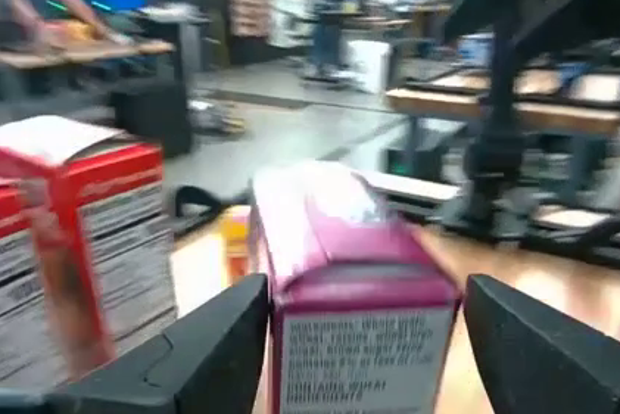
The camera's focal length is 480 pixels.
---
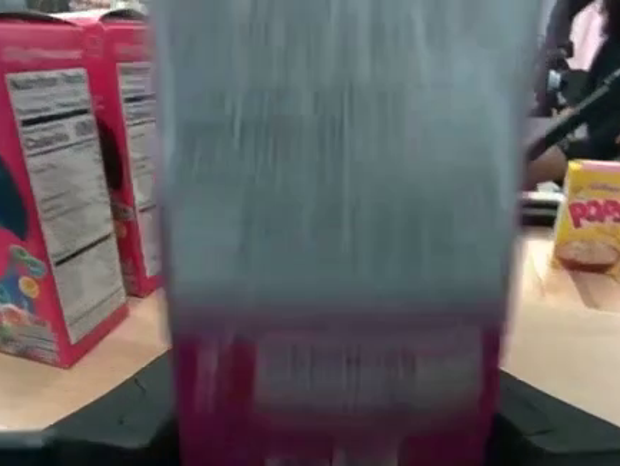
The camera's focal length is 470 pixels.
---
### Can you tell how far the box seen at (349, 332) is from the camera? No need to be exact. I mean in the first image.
9 cm

